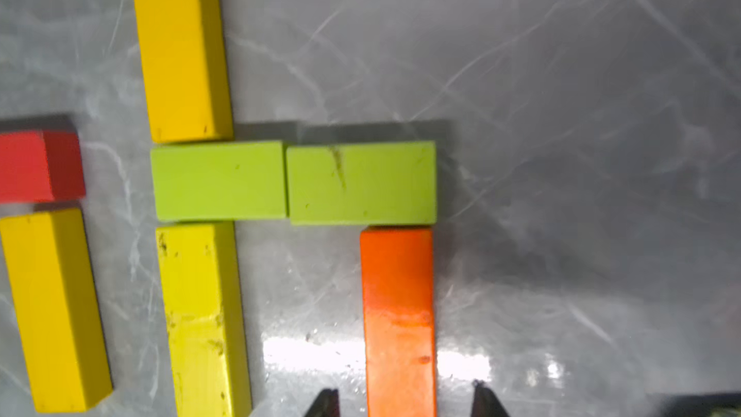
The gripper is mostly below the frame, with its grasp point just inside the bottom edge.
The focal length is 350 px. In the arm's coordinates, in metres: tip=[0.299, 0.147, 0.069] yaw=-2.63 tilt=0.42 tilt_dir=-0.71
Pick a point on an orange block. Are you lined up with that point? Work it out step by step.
Orange block: at (397, 317)
Going straight down, the gripper lands at: (409, 339)
Error right in the picture ≈ -0.005 m
Error up in the picture ≈ 0.008 m
Picture right, in the arm's axes = (cos(yaw), sin(yaw)) = (cos(-2.63), sin(-2.63)) = (-0.872, -0.490)
Picture up, in the arm's axes = (-sin(yaw), cos(yaw)) = (0.490, -0.872)
Move = error right * picture right + error up * picture up = -0.005 * (-0.872, -0.490) + 0.008 * (0.490, -0.872) = (0.008, -0.005) m
New position = tip + move = (0.299, 0.147) + (0.008, -0.005) = (0.307, 0.142) m
Distance to move = sqrt(0.008^2 + (-0.005)^2) = 0.009 m
Lined up (within 0.02 m)? 0.009 < 0.02, so yes
